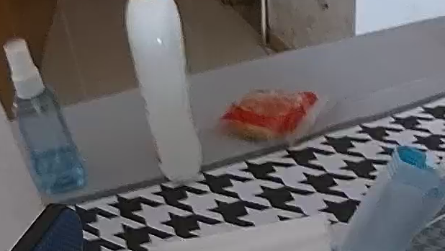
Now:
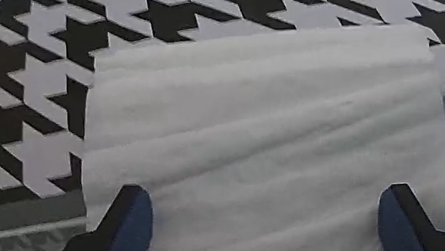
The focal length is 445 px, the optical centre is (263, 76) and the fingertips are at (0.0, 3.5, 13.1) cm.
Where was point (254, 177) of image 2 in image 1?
out of view
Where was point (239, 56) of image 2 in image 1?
[224, 244]
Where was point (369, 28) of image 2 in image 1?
[294, 220]
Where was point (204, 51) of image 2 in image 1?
[205, 242]
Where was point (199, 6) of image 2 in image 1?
[199, 216]
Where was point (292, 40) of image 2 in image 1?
[251, 233]
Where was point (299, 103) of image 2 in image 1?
out of view
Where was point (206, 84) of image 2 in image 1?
out of view
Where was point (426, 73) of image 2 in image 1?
[323, 241]
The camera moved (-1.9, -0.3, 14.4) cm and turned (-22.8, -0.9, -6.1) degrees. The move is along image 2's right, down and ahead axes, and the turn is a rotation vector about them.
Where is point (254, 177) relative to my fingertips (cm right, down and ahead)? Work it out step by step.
Match in image 1: out of view, so can't triangulate
Depth by eye ≈ 12.3 cm
Right of the camera = (x - centre x) × depth / focal length = (254 - 263) × 12.3 / 445 = -0.2 cm
Down from the camera = (y - centre y) × depth / focal length = (177 - 76) × 12.3 / 445 = 2.8 cm
From the fingertips = (right, down, depth) - fingertips = (-0.2, 2.8, 12.3) - (0.0, 3.5, 13.1) = (-0.2, -0.7, -0.8) cm
Is that point where the fingertips would close? yes
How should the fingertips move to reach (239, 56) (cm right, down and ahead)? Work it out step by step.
Match in image 1: (224, 244)
Lens distortion: too large to triangulate
Depth by eye ≈ 15.1 cm
Right of the camera = (x - centre x) × depth / focal length = (239 - 263) × 15.1 / 445 = -0.8 cm
Down from the camera = (y - centre y) × depth / focal length = (56 - 76) × 15.1 / 445 = -0.7 cm
From the fingertips = (right, down, depth) - fingertips = (-0.8, -0.7, 15.1) - (0.0, 3.5, 13.1) = (-0.8, -4.2, 2.0) cm
Is that point where the fingertips would close? no
